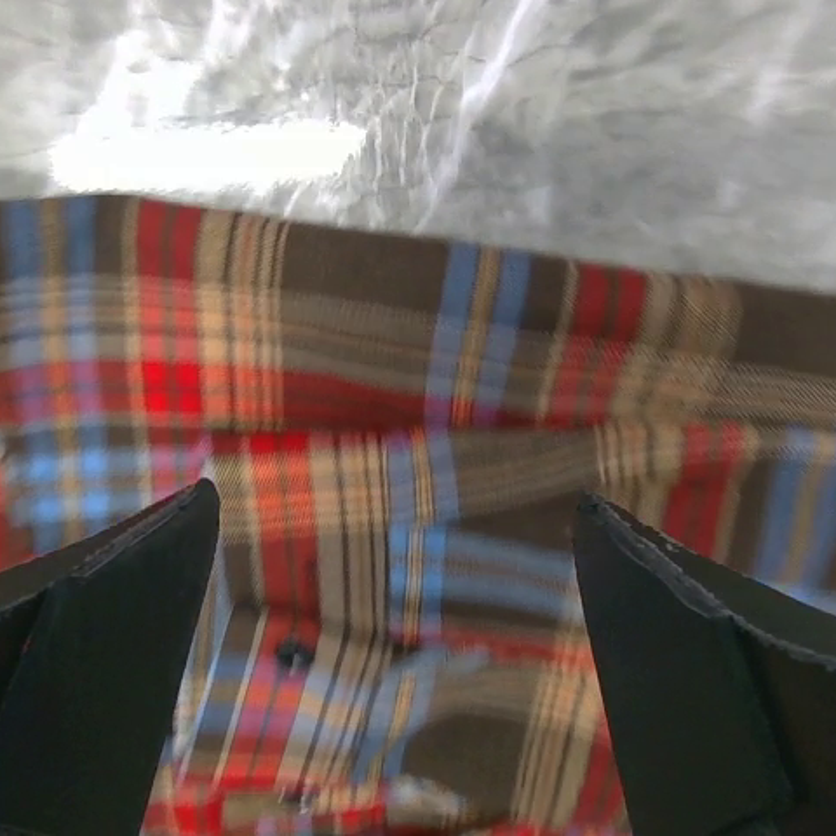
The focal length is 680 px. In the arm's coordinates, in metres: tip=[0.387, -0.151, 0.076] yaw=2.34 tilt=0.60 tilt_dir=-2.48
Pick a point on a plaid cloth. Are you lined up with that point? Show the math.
Plaid cloth: at (401, 408)
Going straight down, the gripper lands at: (390, 437)
Error right in the picture ≈ 0.003 m
Error up in the picture ≈ 0.009 m
Picture right, in the arm's axes = (cos(yaw), sin(yaw)) = (cos(2.34), sin(2.34)) = (-0.696, 0.718)
Picture up, in the arm's axes = (-sin(yaw), cos(yaw)) = (-0.718, -0.696)
Move = error right · picture right + error up · picture up = 0.003 · (-0.696, 0.718) + 0.009 · (-0.718, -0.696) = (-0.009, -0.004) m
Goal = tip + move = (0.387, -0.151) + (-0.009, -0.004) = (0.378, -0.155) m
Length of the move = √((-0.009)² + (-0.004)²) = 0.010 m
Lined up (within 0.02 m)? 0.010 < 0.02, so yes
